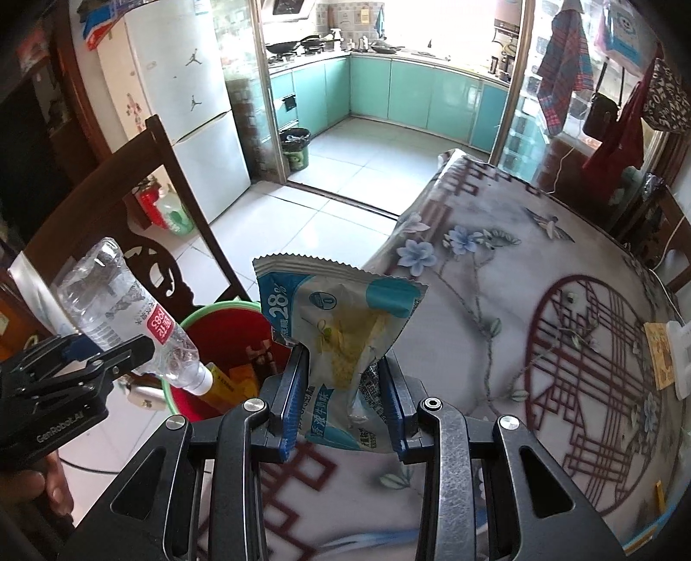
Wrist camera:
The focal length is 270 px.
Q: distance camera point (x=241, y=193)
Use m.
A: 1.681 m
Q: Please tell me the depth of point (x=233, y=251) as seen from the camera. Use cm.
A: 139.6 cm
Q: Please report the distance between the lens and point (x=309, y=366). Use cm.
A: 11.4 cm
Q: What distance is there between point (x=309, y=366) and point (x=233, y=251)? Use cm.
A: 142.8 cm
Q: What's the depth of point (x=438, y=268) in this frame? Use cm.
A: 35.5 cm
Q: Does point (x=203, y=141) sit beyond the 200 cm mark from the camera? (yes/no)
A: no
